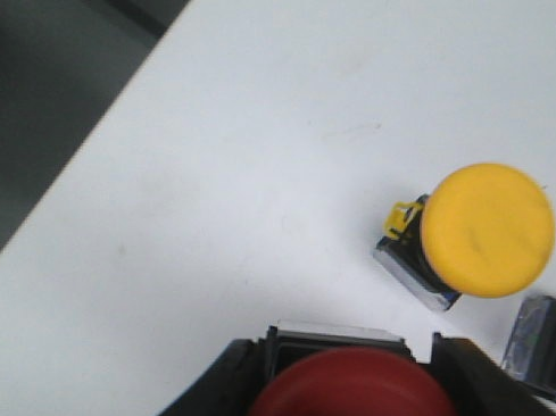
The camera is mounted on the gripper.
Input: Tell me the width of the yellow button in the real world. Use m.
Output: 0.037
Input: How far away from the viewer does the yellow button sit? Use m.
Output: 0.153
